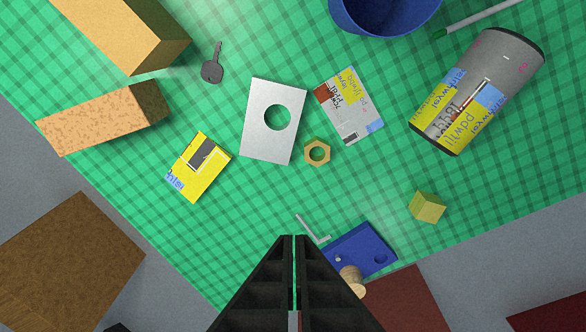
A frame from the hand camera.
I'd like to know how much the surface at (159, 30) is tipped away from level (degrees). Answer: approximately 90°
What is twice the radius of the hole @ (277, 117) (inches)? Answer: approximately 1.3 inches
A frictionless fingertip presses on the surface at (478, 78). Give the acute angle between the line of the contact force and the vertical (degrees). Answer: approximately 38°
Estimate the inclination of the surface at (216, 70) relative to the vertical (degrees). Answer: approximately 90°
